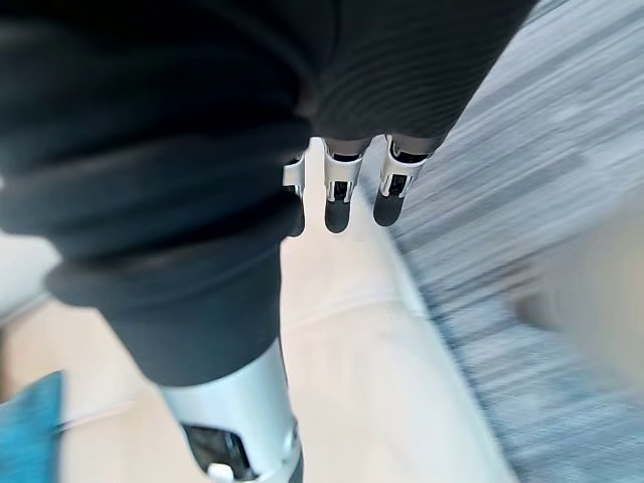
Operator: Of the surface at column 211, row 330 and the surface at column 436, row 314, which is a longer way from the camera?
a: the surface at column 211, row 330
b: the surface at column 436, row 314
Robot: b
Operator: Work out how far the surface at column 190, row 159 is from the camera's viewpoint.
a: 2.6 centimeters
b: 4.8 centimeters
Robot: b
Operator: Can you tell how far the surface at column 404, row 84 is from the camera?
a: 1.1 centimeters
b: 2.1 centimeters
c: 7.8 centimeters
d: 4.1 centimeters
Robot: c
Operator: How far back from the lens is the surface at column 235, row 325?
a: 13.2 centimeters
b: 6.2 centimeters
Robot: b
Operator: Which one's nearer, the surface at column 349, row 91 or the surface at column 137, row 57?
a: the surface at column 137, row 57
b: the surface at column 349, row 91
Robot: a
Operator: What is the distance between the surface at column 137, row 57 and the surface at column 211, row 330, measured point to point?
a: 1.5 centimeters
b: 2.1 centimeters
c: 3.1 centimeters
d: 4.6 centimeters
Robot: d
